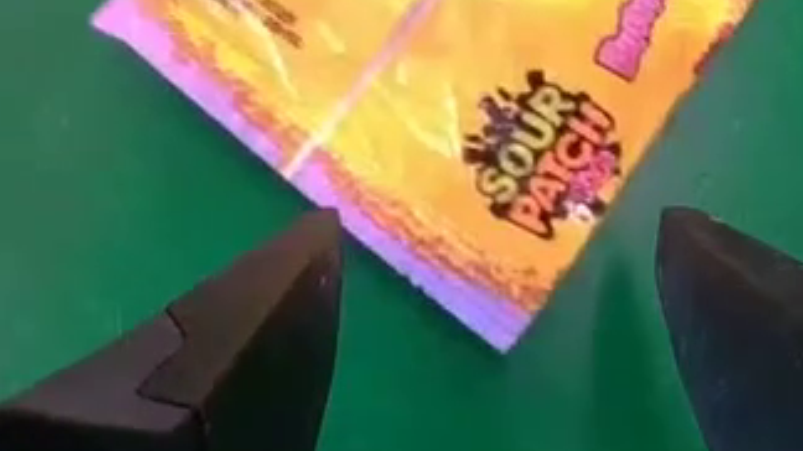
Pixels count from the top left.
Would lining up on the yellow packet at column 432, row 11 mean heading right?
No.
Compute the distance along the gripper's forward axis from the finger tips to the yellow packet at column 432, row 11. In inches, please.
1.2 inches.
For alignment with the yellow packet at column 432, row 11, how much vertical motion in the tool frame does the gripper need, in inches?
1.0 inches up.
